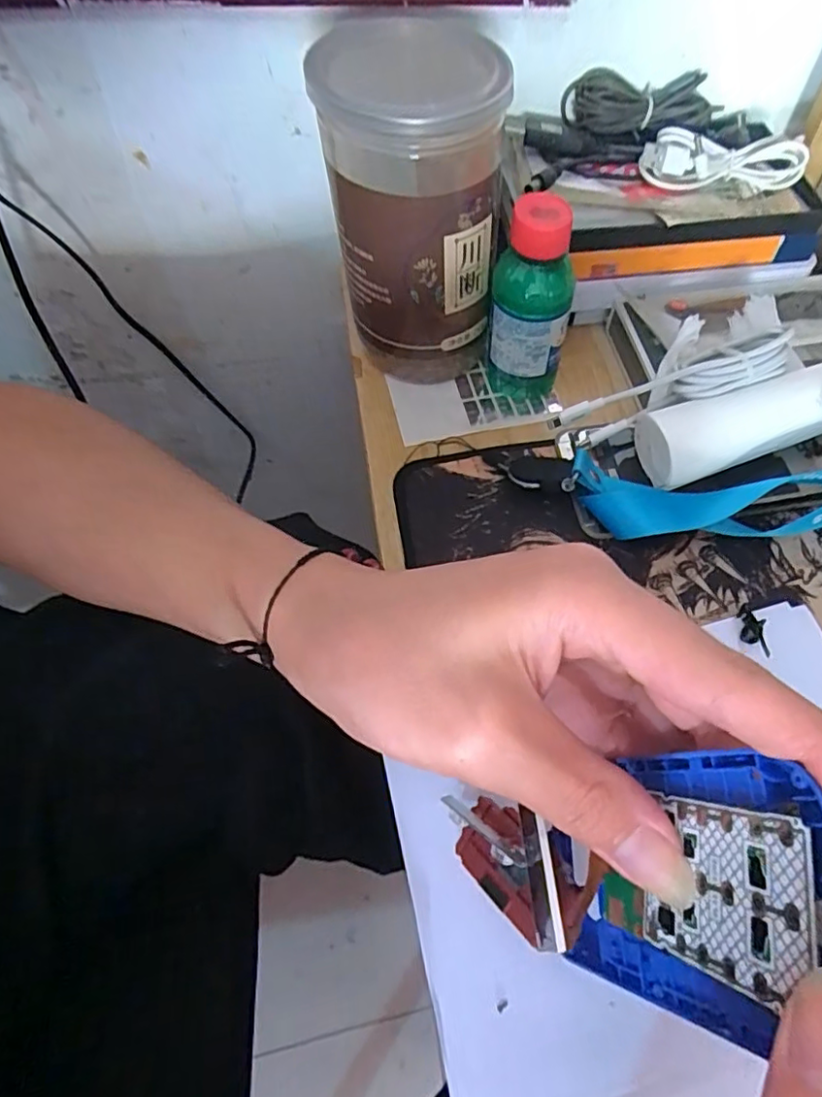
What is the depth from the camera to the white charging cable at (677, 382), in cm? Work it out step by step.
Edge pixels: (560, 424), (791, 339)
Real size across the view ≈ 13.0 cm
Size in the image = √((791 - 560)² + (424 - 339)²) = 246 px
Focal length ≈ 590 px
Distance from the camera = focal length · real size / size in the image = 590 · 13.0 / 246 = 31.2 cm
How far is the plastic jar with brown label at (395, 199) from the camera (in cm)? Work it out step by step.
Edge pixels: (407, 14), (407, 381)
Real size across the view ≈ 18.2 cm
Size in the image = 381 - 14 = 367 px
Distance from the camera = focal length · real size / size in the image = 590 · 18.2 / 367 = 29.3 cm
